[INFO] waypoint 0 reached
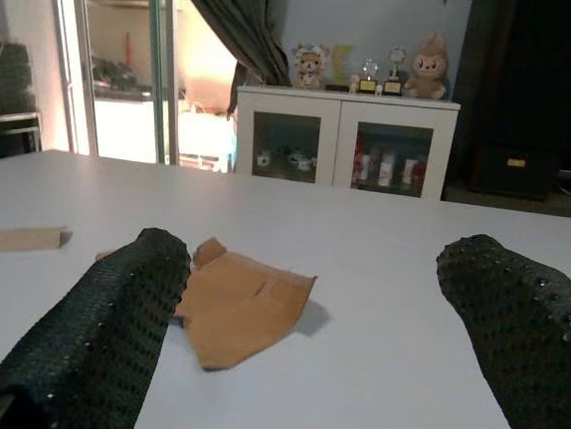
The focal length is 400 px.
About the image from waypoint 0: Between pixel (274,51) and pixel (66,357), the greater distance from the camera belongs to pixel (274,51).
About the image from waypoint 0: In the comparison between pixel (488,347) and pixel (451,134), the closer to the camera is pixel (488,347).
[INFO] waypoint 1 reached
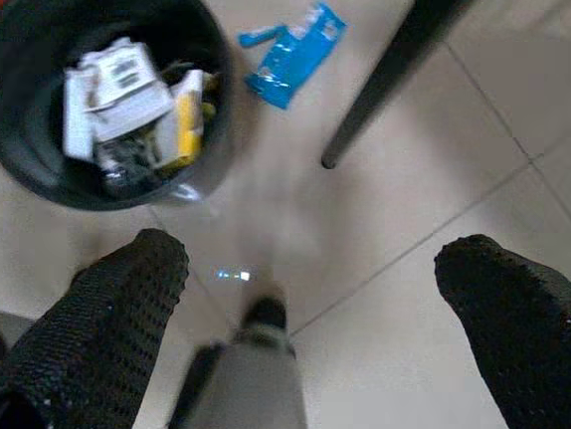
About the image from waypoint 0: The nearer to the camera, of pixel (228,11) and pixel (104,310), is pixel (104,310).
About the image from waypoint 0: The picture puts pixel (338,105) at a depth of 120.0 cm.
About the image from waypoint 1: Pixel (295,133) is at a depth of 65.1 cm.
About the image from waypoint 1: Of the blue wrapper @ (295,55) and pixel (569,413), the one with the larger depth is the blue wrapper @ (295,55).
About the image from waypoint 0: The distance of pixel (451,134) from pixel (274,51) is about 68.4 cm.
